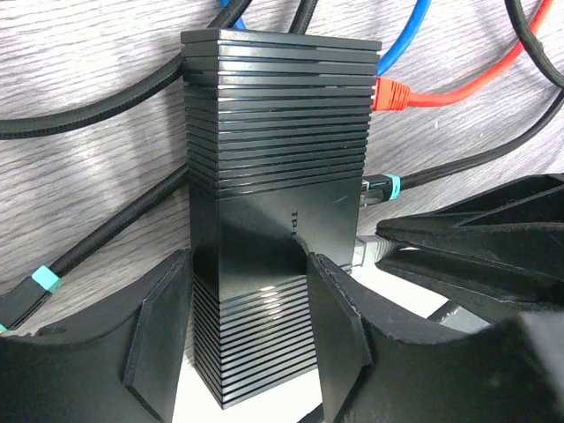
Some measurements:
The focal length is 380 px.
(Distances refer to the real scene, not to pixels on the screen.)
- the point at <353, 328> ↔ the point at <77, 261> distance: 98 millimetres.
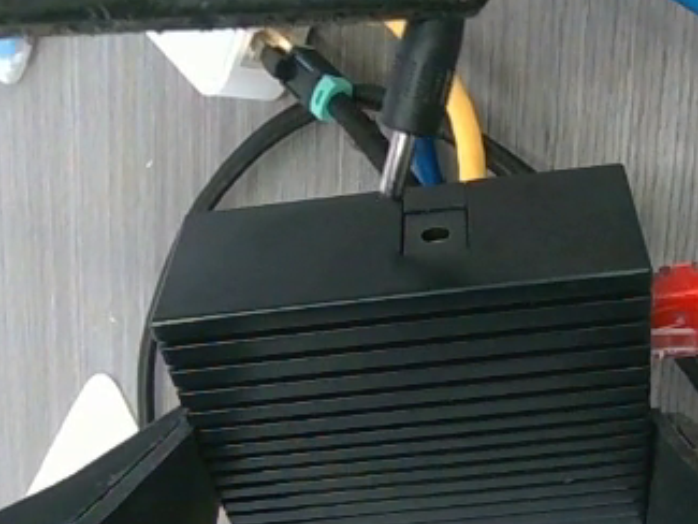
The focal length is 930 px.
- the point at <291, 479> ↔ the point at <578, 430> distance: 42 millimetres.
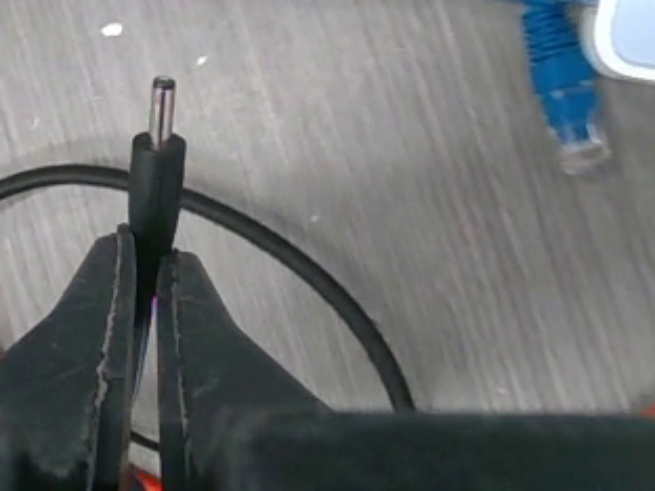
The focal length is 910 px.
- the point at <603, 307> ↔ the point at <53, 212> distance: 159 millimetres.
